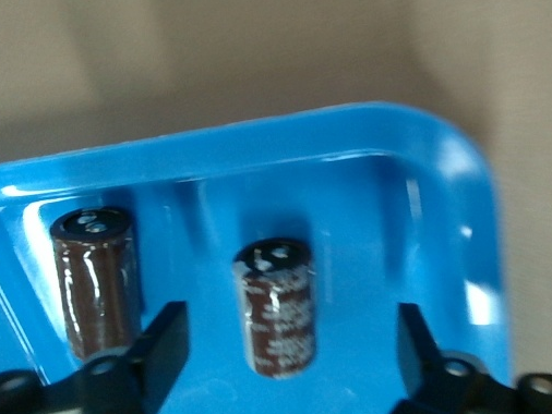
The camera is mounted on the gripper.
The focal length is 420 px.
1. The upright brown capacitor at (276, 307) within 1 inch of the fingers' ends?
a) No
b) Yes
b
